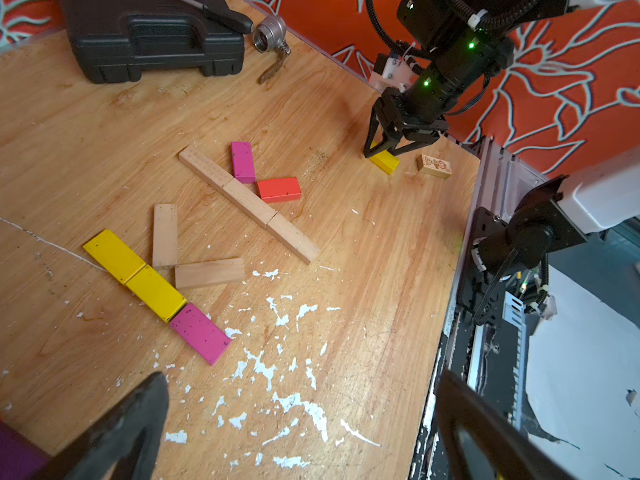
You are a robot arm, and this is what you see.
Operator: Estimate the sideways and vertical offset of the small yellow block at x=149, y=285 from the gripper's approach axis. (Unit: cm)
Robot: Left by 16.2cm / down by 8.9cm.
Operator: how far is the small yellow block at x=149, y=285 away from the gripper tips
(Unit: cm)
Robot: Approximately 25.1cm.
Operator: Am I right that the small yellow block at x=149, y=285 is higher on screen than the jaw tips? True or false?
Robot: True.
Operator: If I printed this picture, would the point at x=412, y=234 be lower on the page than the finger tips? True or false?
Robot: False.
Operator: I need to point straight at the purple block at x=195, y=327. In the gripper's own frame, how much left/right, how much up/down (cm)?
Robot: Left by 11.2cm / down by 12.1cm.
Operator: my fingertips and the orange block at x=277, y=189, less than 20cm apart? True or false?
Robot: False.
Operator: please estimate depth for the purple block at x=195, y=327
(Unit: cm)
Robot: Approximately 28.0cm.
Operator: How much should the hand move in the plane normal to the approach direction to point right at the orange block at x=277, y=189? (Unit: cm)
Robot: Left by 3.5cm / down by 3.4cm.
